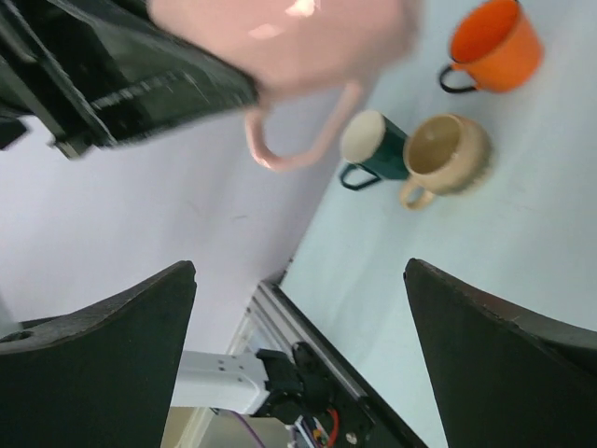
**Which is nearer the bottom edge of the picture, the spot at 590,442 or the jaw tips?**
the spot at 590,442

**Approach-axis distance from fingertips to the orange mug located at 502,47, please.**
35.1 cm

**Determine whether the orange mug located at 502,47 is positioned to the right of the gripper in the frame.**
yes

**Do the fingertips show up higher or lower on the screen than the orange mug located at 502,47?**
lower

